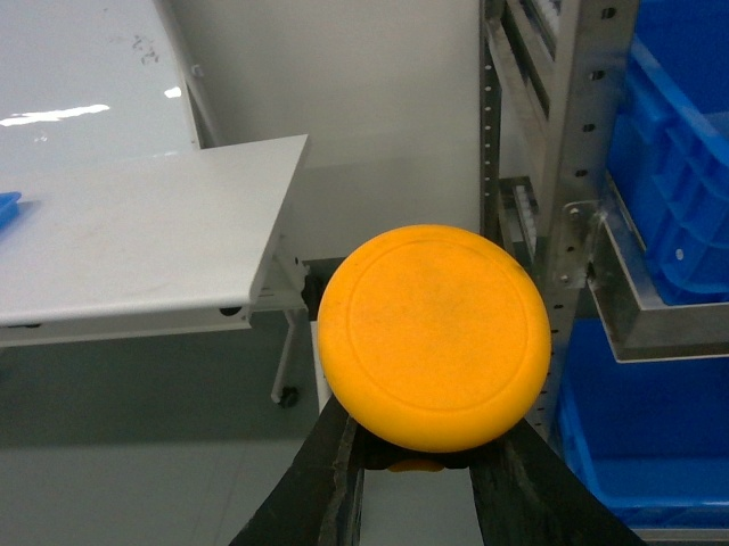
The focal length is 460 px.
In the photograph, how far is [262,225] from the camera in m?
0.710

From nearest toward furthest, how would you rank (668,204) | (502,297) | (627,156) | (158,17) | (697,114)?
1. (502,297)
2. (697,114)
3. (668,204)
4. (627,156)
5. (158,17)

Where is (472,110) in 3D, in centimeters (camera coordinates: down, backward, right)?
(-46.2, -121.4, 26.3)

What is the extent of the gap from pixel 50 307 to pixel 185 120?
0.500 meters

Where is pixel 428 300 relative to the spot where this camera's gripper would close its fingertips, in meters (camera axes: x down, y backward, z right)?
(-0.020, 0.028, 0.000)

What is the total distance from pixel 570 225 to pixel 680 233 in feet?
0.433

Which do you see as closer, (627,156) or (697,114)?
(697,114)

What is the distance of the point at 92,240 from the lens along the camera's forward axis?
766mm

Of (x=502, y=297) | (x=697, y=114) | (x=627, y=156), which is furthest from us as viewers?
(x=627, y=156)

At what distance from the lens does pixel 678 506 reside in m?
0.649

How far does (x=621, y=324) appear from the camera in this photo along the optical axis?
0.467m

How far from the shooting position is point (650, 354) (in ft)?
1.573

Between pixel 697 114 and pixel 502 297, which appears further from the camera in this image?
pixel 697 114

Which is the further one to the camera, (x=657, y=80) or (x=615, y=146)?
(x=615, y=146)

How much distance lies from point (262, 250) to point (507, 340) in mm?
621

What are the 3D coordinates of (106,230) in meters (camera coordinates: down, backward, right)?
(-0.093, -0.780, -0.455)

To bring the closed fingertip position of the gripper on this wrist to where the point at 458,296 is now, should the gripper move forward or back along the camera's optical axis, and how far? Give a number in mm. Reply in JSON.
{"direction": "back", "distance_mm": 28}

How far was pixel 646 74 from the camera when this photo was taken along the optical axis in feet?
1.335

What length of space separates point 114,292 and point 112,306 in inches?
1.15

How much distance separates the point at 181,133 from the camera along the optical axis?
0.973 m

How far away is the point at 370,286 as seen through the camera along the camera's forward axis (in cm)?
7.4

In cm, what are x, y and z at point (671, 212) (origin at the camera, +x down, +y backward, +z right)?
(-6.5, -40.5, 26.5)

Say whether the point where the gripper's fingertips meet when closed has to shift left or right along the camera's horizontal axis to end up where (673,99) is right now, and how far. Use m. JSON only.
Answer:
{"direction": "right", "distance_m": 0.236}

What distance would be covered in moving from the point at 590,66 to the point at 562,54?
29mm

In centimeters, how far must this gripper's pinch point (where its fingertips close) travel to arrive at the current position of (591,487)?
70.4

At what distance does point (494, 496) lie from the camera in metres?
0.076

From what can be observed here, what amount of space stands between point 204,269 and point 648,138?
0.554 meters
